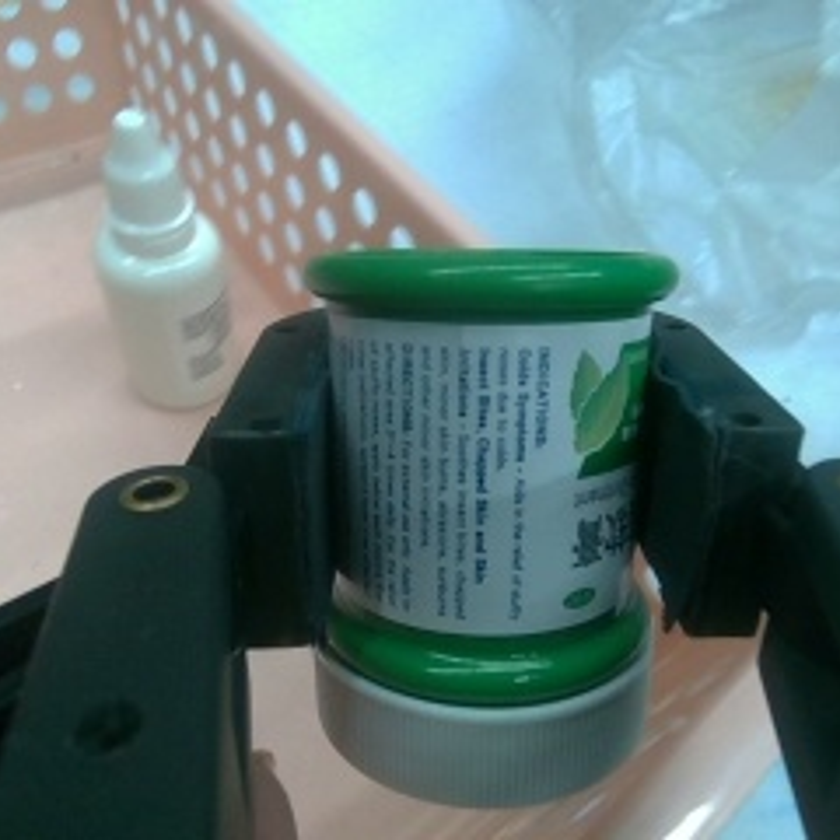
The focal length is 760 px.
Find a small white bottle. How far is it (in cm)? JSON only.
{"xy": [159, 250], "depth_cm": 17.7}
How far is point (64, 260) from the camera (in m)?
0.244
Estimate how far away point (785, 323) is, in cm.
26.9
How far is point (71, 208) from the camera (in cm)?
25.7
